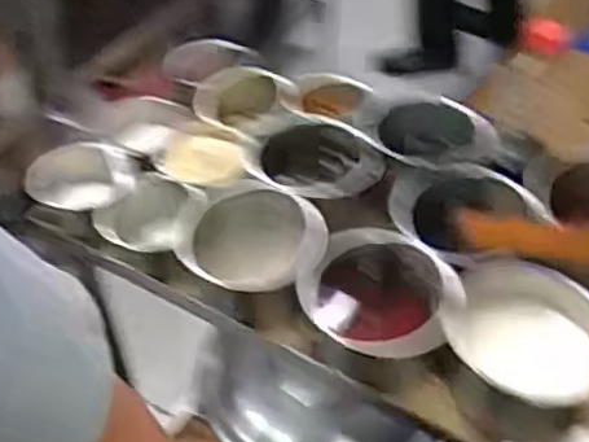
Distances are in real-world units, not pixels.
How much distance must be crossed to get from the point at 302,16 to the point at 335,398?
1566 millimetres

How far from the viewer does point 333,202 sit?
2.931ft

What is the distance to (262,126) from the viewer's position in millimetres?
1039

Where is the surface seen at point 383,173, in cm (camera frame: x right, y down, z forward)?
(10.9, -5.9, 93.1)

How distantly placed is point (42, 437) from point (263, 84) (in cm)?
78.5

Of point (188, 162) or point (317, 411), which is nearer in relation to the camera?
point (188, 162)

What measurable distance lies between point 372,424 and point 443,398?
313 mm

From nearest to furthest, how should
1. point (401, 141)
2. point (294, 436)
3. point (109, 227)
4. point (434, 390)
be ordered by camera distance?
point (434, 390)
point (109, 227)
point (401, 141)
point (294, 436)

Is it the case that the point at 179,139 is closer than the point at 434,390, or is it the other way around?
the point at 434,390

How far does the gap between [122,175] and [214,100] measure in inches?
7.00

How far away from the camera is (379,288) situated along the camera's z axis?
0.82 meters

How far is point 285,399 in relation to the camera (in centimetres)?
106.2

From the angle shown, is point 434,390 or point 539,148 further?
point 539,148

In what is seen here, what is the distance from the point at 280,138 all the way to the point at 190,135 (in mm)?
119

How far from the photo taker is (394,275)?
0.83 meters

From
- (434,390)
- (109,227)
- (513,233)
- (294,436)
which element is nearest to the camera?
(513,233)

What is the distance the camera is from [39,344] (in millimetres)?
323

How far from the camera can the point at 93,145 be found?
1.00m

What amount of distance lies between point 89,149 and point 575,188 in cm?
61.7

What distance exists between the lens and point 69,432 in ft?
1.08

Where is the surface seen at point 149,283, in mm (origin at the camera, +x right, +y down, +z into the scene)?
(-175, 75, 908)

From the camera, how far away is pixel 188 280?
0.88 m

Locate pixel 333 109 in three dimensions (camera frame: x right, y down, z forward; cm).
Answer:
(5.5, -15.8, 107.7)
